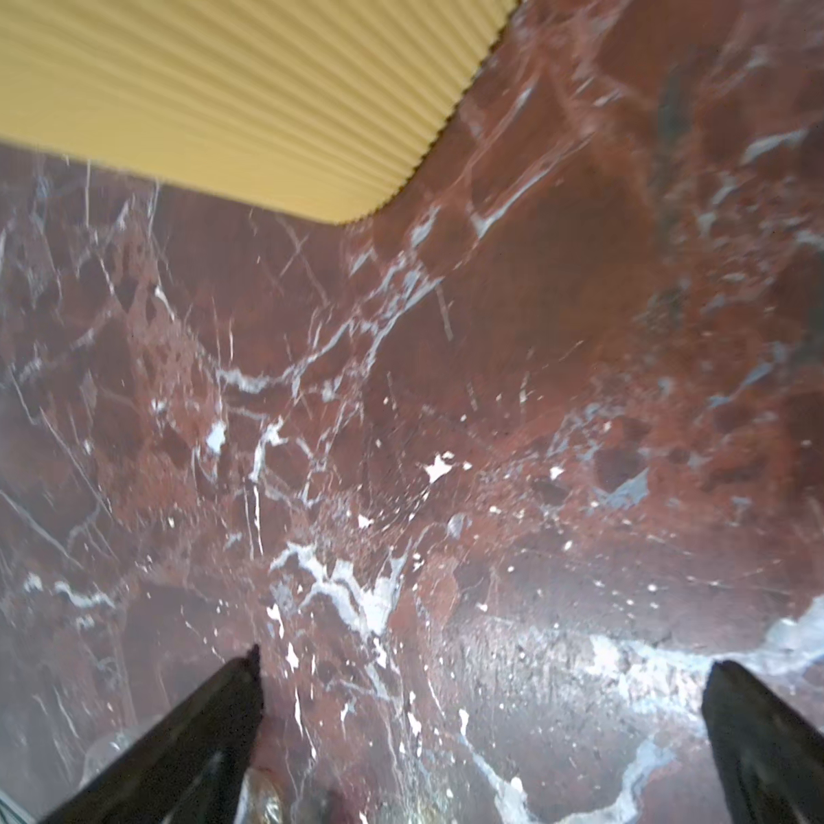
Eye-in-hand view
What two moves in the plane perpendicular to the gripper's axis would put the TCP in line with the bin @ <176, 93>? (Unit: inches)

Left: 2.9 in, up: 4.1 in

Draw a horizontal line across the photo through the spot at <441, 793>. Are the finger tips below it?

No

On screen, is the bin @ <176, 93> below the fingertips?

No

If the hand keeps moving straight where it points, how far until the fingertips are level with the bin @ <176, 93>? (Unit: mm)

80 mm

